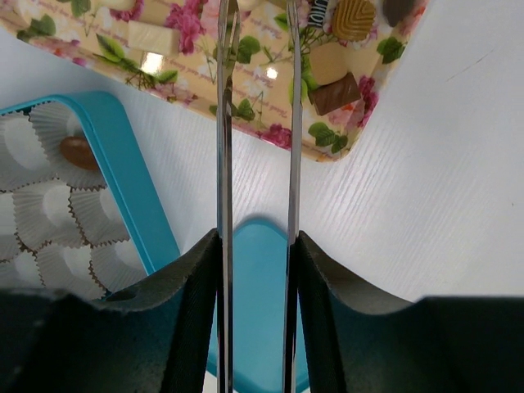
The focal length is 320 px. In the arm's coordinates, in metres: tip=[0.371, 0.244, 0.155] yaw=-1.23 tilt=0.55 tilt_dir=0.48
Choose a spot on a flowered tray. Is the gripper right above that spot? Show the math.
Flowered tray: pixel (83, 32)
Going straight down, the gripper lands at: (273, 166)
Error right in the picture ≈ -0.151 m
Error up in the picture ≈ 0.106 m
Picture right, in the arm's axes = (cos(yaw), sin(yaw)) = (cos(-1.23), sin(-1.23)) = (0.334, -0.942)
Picture up, in the arm's axes = (-sin(yaw), cos(yaw)) = (0.942, 0.334)
Move = error right × picture right + error up × picture up = -0.151 × (0.334, -0.942) + 0.106 × (0.942, 0.334) = (0.049, 0.178) m
Target = tip + move = (0.371, 0.244) + (0.049, 0.178) = (0.420, 0.422) m
Distance to move = √(0.049² + 0.178²) = 0.185 m
Lined up (within 0.02 m)? 0.185 ≥ 0.02, so no
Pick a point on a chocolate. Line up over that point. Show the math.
Chocolate: pixel (330, 97)
Going straight down, the gripper lands at: (273, 166)
Error right in the picture ≈ 0.043 m
Error up in the picture ≈ 0.058 m
Picture right, in the arm's axes = (cos(yaw), sin(yaw)) = (cos(-1.23), sin(-1.23)) = (0.334, -0.942)
Picture up, in the arm's axes = (-sin(yaw), cos(yaw)) = (0.942, 0.334)
Move = error right × picture right + error up × picture up = 0.043 × (0.334, -0.942) + 0.058 × (0.942, 0.334) = (0.069, -0.021) m
Target = tip + move = (0.371, 0.244) + (0.069, -0.021) = (0.440, 0.223) m
Distance to move = √(0.069² + (-0.021)²) = 0.072 m
Lined up already (within 0.02 m)? 0.072 ≥ 0.02, so no
